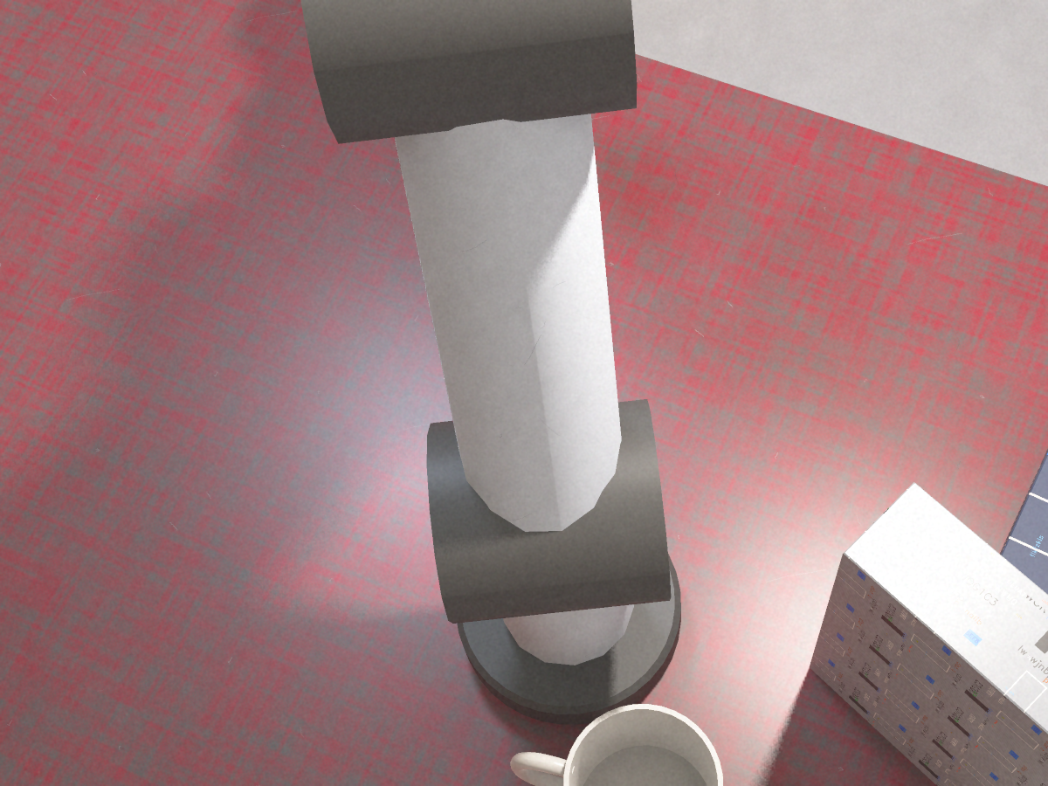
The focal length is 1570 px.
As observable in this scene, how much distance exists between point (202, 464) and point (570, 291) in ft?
1.581

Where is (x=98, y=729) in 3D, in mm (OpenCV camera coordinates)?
(-277, 219, 1020)

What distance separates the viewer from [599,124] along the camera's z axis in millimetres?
1187

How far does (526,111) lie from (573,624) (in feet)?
1.255

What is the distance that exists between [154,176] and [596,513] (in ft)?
1.851

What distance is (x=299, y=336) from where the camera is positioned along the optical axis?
3.712ft

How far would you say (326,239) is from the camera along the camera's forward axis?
1.164m

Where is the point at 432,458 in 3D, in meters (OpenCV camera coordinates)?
(-0.047, 0.034, 0.814)

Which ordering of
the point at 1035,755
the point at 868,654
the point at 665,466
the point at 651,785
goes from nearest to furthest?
the point at 1035,755 < the point at 868,654 < the point at 651,785 < the point at 665,466

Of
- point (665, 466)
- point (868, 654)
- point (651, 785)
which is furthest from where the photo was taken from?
point (665, 466)

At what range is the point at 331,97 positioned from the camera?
0.588 m

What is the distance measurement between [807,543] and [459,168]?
49.2 cm

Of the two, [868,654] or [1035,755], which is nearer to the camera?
[1035,755]

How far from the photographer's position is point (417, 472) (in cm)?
107.8

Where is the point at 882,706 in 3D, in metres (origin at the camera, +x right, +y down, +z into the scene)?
(0.213, 0.186, 0.932)

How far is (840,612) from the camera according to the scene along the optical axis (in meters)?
0.870

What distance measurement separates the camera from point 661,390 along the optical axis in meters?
1.089

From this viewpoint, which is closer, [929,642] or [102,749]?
[929,642]

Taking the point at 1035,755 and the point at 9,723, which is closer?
the point at 1035,755

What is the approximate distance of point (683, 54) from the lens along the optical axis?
2218 millimetres

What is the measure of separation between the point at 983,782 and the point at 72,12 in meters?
0.910

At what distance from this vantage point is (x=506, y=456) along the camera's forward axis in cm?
75.9

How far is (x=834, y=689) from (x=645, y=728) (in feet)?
0.432
